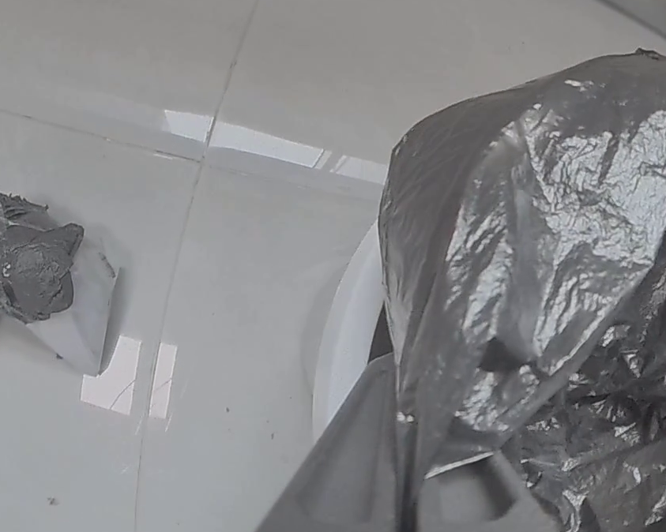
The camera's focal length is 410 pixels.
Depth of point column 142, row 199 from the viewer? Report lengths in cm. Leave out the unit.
34.8
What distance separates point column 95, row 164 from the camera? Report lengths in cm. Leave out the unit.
34.0
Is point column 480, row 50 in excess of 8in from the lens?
Yes.
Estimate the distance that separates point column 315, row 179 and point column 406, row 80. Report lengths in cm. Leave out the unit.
15.7
